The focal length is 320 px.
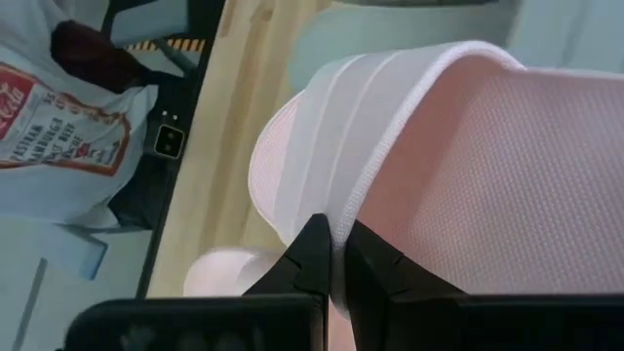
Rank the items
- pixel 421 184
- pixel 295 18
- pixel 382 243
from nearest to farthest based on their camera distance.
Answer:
pixel 382 243 < pixel 421 184 < pixel 295 18

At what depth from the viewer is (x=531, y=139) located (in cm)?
12.7

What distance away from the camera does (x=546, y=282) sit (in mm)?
121

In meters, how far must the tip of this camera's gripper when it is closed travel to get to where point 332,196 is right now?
0.013

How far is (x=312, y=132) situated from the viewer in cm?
13.3

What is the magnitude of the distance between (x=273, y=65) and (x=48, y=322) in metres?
2.151

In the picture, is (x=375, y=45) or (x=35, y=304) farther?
(x=35, y=304)

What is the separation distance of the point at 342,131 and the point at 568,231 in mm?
94

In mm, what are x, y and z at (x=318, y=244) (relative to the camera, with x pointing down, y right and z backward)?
(18, 2, -81)

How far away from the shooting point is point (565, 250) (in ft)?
0.389

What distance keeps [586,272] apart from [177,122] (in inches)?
19.99

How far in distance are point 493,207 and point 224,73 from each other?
441 mm

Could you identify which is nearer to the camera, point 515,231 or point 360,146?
point 360,146

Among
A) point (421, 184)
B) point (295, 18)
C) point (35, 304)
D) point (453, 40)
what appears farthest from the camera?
point (35, 304)

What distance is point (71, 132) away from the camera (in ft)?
2.411

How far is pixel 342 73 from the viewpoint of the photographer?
4.99 inches

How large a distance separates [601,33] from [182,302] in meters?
0.185

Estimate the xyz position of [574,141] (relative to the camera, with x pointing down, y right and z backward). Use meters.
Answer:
(-0.012, 0.101, -0.120)

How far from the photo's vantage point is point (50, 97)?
690mm

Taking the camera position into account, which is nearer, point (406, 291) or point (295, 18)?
point (406, 291)

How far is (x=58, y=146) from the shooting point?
0.721 m

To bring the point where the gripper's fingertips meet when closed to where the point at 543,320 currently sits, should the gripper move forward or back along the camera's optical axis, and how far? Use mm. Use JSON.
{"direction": "back", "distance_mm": 73}

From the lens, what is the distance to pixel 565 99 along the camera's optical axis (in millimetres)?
121

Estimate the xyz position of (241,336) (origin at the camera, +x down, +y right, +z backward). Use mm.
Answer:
(19, -8, -36)

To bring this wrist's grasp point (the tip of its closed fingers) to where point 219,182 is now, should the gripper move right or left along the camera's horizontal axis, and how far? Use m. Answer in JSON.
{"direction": "left", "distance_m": 0.139}

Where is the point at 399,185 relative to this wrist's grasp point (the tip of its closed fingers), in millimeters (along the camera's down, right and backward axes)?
(-12, 32, -42)

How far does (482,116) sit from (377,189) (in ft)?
0.181
